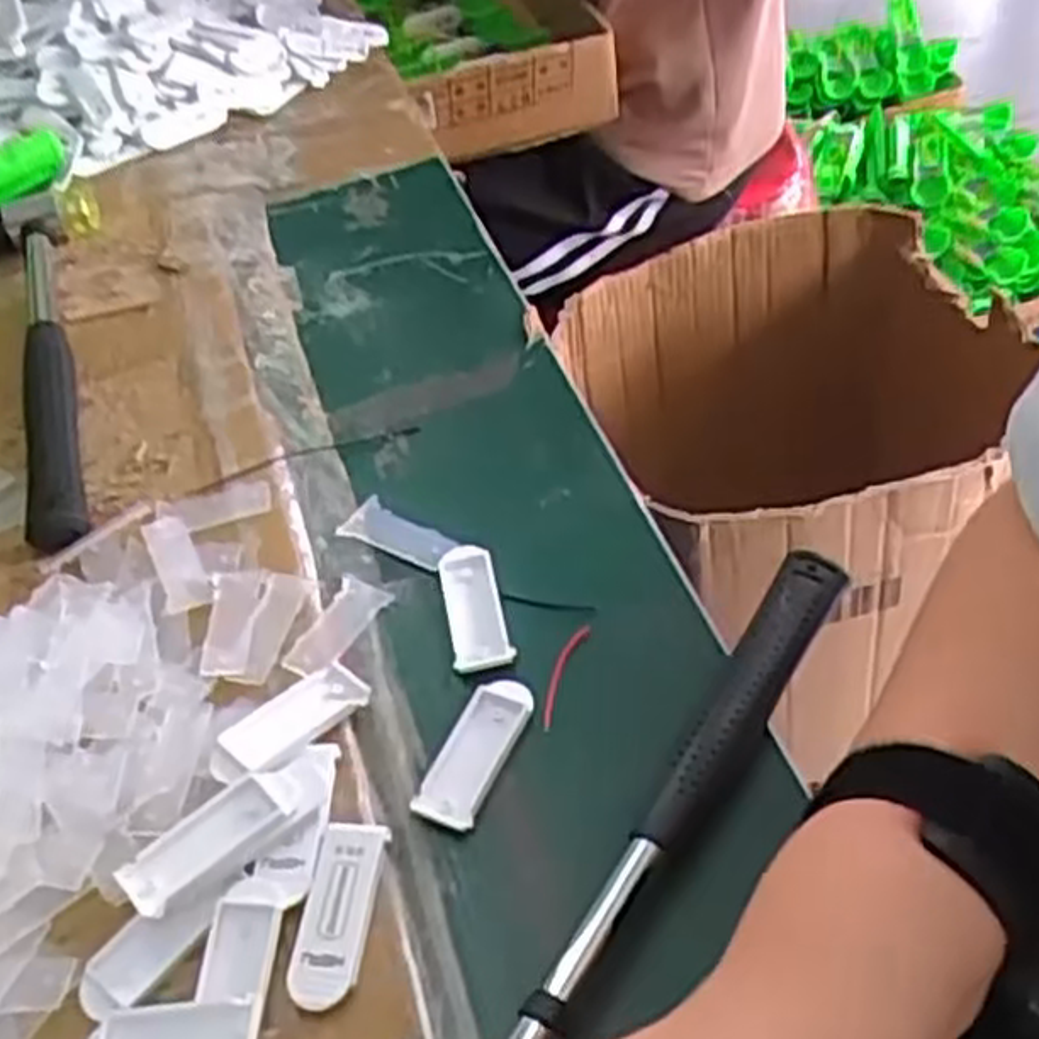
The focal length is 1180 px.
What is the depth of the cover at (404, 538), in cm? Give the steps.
Opposite edges: (350, 514), (438, 565)
Real span: about 4.1 cm
Span in the image = sqrt((438 - 350)^2 + (565 - 514)^2) = 102 px
Depth = focal length * real span / span in the image = 1180 * 4.1 / 102 = 47.4 cm
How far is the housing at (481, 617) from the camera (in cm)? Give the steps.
Opposite edges: (458, 545), (487, 670)
Real span: about 4.8 cm
Span in the image = sqrt((487 - 458)^2 + (670 - 545)^2) = 128 px
Depth = focal length * real span / span in the image = 1180 * 4.8 / 128 = 44.2 cm
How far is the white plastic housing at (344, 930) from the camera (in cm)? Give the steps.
Opposite edges: (360, 824), (312, 1013)
Real span: about 6.0 cm
Span in the image = sqrt((360 - 312)^2 + (1013 - 824)^2) = 195 px
Depth = focal length * real span / span in the image = 1180 * 6.0 / 195 = 36.3 cm
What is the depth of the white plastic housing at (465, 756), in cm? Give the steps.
Opposite edges: (514, 680), (438, 825)
Real span: about 5.6 cm
Span in the image = sqrt((514 - 438)^2 + (825 - 680)^2) = 164 px
Depth = focal length * real span / span in the image = 1180 * 5.6 / 164 = 40.3 cm
